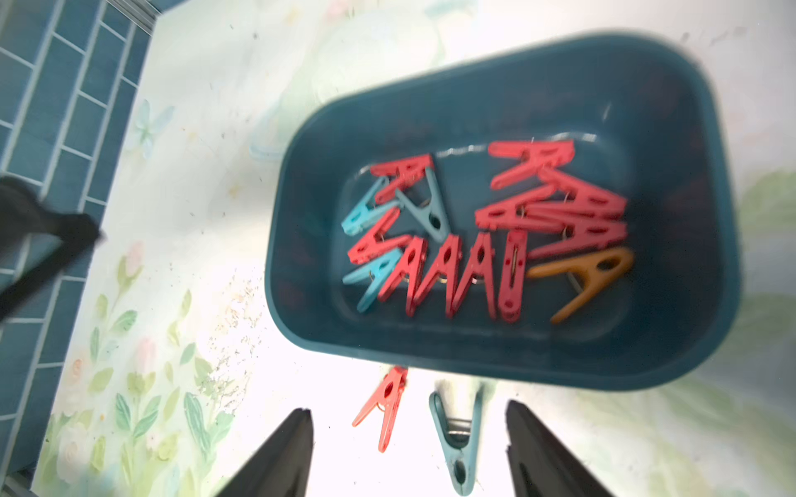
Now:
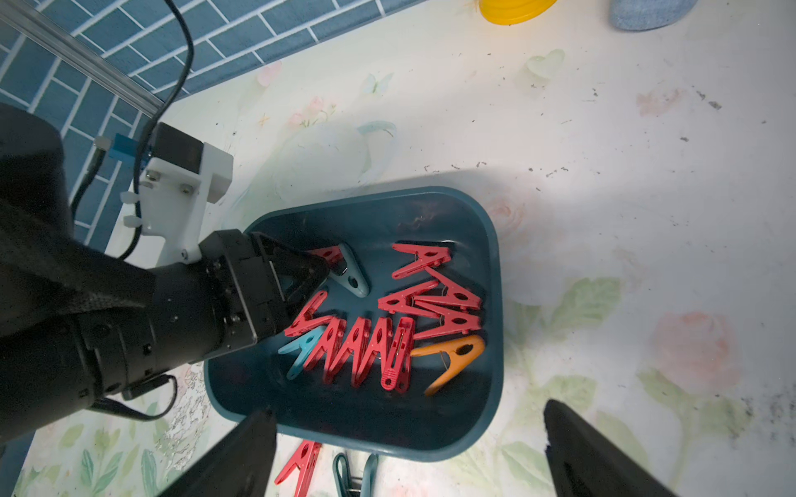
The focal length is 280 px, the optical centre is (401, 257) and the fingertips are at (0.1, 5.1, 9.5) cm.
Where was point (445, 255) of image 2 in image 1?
[566, 152]
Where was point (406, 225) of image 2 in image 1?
[511, 114]
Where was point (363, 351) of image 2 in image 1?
[460, 273]
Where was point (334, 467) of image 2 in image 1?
[430, 406]
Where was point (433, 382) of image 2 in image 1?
[564, 306]
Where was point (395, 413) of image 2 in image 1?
[508, 343]
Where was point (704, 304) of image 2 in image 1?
out of view
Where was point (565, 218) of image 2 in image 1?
[743, 95]
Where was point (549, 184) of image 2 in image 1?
[715, 54]
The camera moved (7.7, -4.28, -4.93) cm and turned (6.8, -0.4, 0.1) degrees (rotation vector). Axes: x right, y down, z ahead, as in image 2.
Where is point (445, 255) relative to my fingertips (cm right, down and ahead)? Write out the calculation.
Same point in image 1: (566, 152)
Lens distortion: small
Without the rotation = (566, 152) rotated by (-6.8, 0.4, -0.1) degrees = (562, 188)
Shift in x = 562 - 445 = 117 px
Pixels from centre = 562 - 401 = 161 px
Depth = (focal length * move right - pixels from centre * move ahead) / shift = (280 * 7.7 - 161 * (-4.93)) / 117 = (2156 - (-793.73)) / 117 = 2949.73 / 117 = 25.2 cm
Right of the camera = (x - centre x) * depth / focal length = (445 - 401) * 25.2 / 280 = 4.0 cm
Down from the camera = (y - centre y) * depth / focal length = (255 - 257) * 25.2 / 280 = -0.2 cm
Offset = (right, down, depth) - fingertips = (4.0, -0.2, 25.2) - (0.1, 5.1, 9.5) = (3.9, -5.3, 15.7) cm
Between the fingers? no
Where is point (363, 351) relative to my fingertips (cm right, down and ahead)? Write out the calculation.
Same point in image 1: (460, 273)
Lens distortion: small
Without the rotation = (460, 273) rotated by (-6.8, 0.4, -0.1) degrees = (463, 307)
Shift in x = 463 - 363 = 100 px
Pixels from centre = 463 - 401 = 62 px
Depth = (focal length * move right - pixels from centre * move ahead) / shift = (280 * 7.7 - 62 * (-4.93)) / 100 = (2156 - (-305.66)) / 100 = 2461.66 / 100 = 24.6 cm
Right of the camera: about -3.3 cm
Down from the camera: about 7.7 cm
Offset = (right, down, depth) - fingertips = (-3.3, 7.7, 24.6) - (0.1, 5.1, 9.5) = (-3.4, 2.6, 15.1) cm
Between the fingers? no
